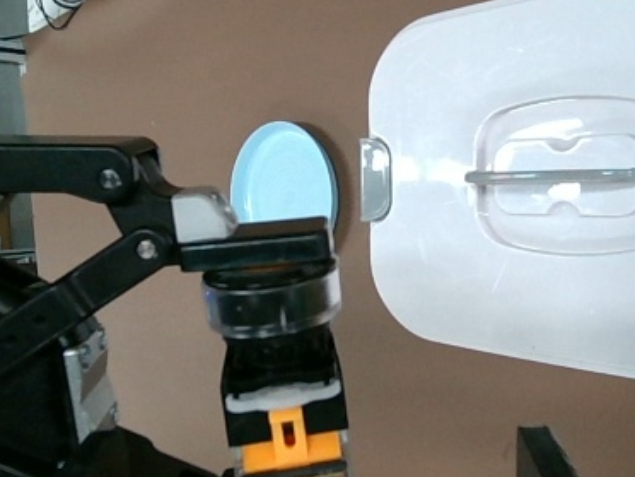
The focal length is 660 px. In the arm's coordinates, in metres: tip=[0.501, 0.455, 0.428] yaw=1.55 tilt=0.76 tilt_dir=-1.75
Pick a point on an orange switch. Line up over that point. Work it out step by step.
Orange switch: at (280, 375)
Going straight down, the gripper lands at: (322, 438)
Error right in the image ≈ -0.006 m
Error up in the image ≈ 0.017 m
Image right, in the arm's axes = (cos(yaw), sin(yaw)) = (cos(1.55), sin(1.55)) = (0.021, 1.000)
Image up, in the arm's axes = (-sin(yaw), cos(yaw)) = (-1.000, 0.021)
Move = error right * image right + error up * image up = -0.006 * (0.021, 1.000) + 0.017 * (-1.000, 0.021) = (-0.017, -0.006) m
Goal = tip + move = (0.501, 0.455) + (-0.017, -0.006) = (0.484, 0.449) m
Distance to move = sqrt((-0.017)^2 + (-0.006)^2) = 0.018 m
Lined up already (within 0.02 m)? 0.018 < 0.02, so yes
